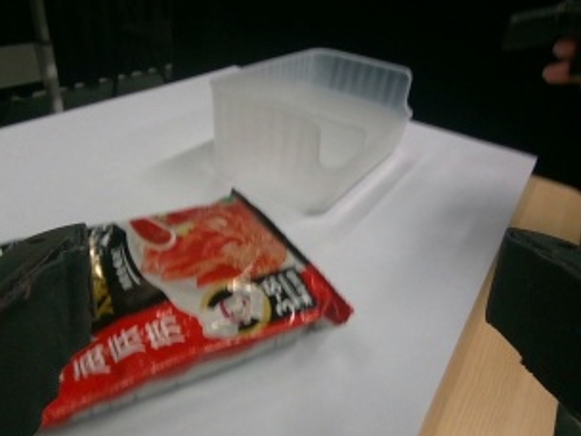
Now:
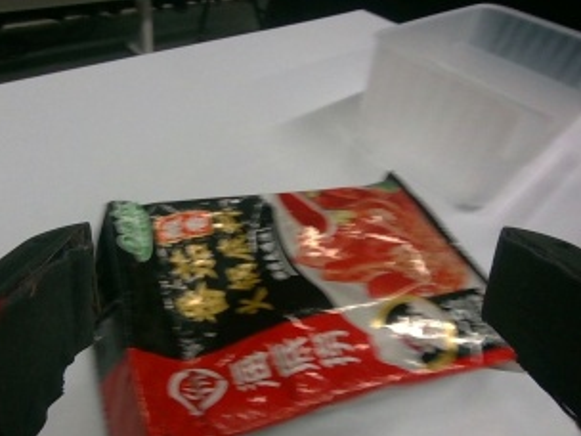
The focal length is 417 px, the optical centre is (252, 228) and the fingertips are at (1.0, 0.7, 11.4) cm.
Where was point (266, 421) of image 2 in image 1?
[97, 399]
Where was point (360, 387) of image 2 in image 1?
[182, 358]
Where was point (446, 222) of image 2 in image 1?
[278, 221]
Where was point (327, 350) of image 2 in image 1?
[156, 335]
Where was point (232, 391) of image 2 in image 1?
[71, 382]
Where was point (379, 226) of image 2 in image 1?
[214, 231]
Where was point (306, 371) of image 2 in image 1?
[135, 355]
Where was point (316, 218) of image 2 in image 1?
[161, 234]
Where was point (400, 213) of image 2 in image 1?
[234, 218]
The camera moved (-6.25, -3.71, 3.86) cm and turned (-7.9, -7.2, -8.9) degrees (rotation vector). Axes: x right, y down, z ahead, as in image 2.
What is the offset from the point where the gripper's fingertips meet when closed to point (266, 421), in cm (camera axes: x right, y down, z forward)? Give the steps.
In image 1: (97, 399)
Lens distortion: small
Corrected for the turn = (97, 399) rotated by (7.9, 7.2, 8.9) degrees = (141, 310)
Disparity in x = 141 − 266 = -125 px
Pixels from centre = 141 − 252 = -111 px
Depth = (focal length × move right − pixels from centre × move ahead) / disparity = (417 × (-6.25) − (-111) × 3.86) / (-125) = (-2606.25 − (-428.46)) / (-125) = -2177.79 / (-125) = 17.4 cm
Right of the camera = (x − centre x) × depth / focal length = (266 − 252) × 17.4 / 417 = 0.6 cm
Down from the camera = (y − centre y) × depth / focal length = (421 − 228) × 17.4 / 417 = 8.1 cm
Offset = (right, down, depth) − fingertips = (0.6, 8.1, 17.4) − (1.0, 0.7, 11.4) = (-0.4, 7.4, 6.0) cm
Between the fingers? no
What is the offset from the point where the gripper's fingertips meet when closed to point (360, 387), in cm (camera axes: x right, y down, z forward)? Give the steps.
In image 1: (182, 358)
Lens distortion: small
Corrected for the turn = (182, 358) rotated by (7.9, 7.2, 8.9) degrees = (222, 288)
Disparity in x = 222 − 360 = -138 px
Pixels from centre = 222 − 252 = -30 px
Depth = (focal length × move right − pixels from centre × move ahead) / disparity = (417 × (-6.25) − (-30) × 3.86) / (-138) = (-2606.25 − (-115.8)) / (-138) = -2490.45 / (-138) = 18.0 cm
Right of the camera = (x − centre x) × depth / focal length = (360 − 252) × 18.0 / 417 = 4.7 cm
Down from the camera = (y − centre y) × depth / focal length = (387 − 228) × 18.0 / 417 = 6.9 cm
Offset = (right, down, depth) − fingertips = (4.7, 6.9, 18.0) − (1.0, 0.7, 11.4) = (3.7, 6.2, 6.6) cm
Between the fingers? no
